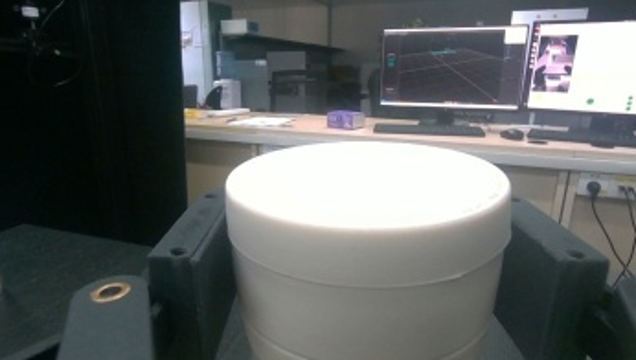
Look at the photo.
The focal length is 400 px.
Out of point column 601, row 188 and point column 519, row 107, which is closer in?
point column 601, row 188

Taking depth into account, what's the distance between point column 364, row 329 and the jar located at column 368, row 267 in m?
0.01

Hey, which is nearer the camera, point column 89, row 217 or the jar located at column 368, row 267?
jar located at column 368, row 267

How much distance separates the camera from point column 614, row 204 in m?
1.26

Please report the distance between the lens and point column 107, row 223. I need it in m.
1.42

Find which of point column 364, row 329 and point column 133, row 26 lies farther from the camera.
point column 133, row 26

